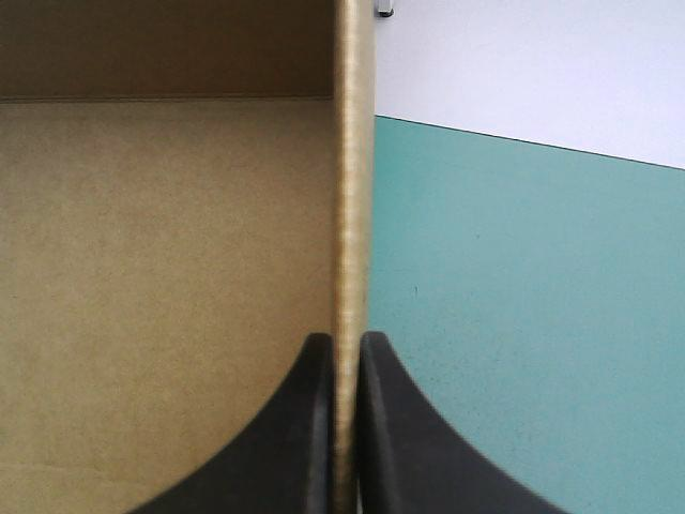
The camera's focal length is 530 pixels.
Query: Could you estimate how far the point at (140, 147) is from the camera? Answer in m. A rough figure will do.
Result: Looking through the camera, the point at (140, 147) is about 0.22 metres away.
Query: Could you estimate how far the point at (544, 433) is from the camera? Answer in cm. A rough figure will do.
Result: The point at (544, 433) sits 44 centimetres from the camera.
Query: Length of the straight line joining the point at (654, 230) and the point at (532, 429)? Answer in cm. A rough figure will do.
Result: The straight-line distance between the point at (654, 230) and the point at (532, 429) is 25 centimetres.
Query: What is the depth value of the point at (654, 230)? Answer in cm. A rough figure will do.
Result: The distance between the lens and the point at (654, 230) is 54 centimetres.
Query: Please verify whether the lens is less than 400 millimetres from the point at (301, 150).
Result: yep
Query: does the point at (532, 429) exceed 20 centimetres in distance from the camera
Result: yep
